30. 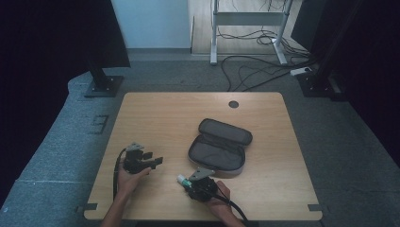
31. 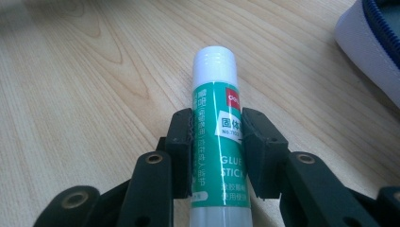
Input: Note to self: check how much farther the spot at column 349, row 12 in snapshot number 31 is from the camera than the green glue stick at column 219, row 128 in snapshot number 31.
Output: 3.0 centimeters
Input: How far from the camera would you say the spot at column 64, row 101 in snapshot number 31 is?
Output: 13.5 centimeters
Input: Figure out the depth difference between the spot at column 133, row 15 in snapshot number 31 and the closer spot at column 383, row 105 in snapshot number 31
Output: 5.8 centimeters
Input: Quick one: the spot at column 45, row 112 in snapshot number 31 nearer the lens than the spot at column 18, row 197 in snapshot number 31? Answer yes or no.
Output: no
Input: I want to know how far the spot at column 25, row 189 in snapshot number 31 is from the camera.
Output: 10.8 centimeters
